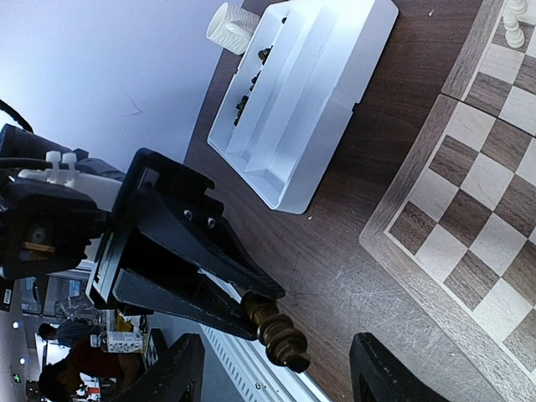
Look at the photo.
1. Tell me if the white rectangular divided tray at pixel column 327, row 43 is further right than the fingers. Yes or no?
yes
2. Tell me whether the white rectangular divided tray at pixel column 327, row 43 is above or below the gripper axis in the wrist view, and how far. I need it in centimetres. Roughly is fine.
up by 14 cm
